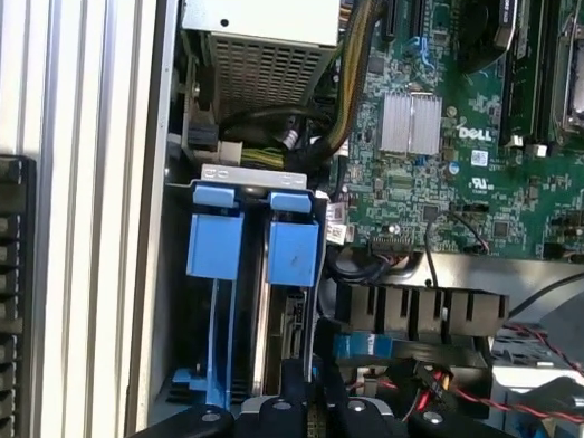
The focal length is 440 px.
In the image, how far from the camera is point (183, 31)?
0.178 meters

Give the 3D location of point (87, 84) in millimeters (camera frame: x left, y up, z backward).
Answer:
(156, 103, -333)

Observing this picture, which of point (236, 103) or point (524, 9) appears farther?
point (524, 9)

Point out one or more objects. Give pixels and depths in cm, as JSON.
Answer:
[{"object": "disk", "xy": [295, 300], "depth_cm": 19.5}, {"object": "drive cage", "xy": [213, 246], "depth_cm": 18.3}]

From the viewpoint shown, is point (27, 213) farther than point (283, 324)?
Yes

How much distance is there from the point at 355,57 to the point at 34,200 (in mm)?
249

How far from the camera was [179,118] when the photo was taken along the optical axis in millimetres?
202

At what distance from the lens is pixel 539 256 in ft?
1.159

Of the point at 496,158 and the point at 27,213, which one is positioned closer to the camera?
the point at 27,213

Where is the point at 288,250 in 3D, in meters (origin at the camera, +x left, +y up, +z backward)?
(0.002, -0.014, -0.188)

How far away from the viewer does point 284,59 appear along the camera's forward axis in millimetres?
199

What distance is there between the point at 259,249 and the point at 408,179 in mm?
172

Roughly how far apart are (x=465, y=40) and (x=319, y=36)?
183 millimetres

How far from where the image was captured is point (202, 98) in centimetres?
21.3

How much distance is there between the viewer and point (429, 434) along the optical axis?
0.094 meters

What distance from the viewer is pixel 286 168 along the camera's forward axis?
260mm

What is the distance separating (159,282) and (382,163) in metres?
0.213

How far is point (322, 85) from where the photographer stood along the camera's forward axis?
32.7cm
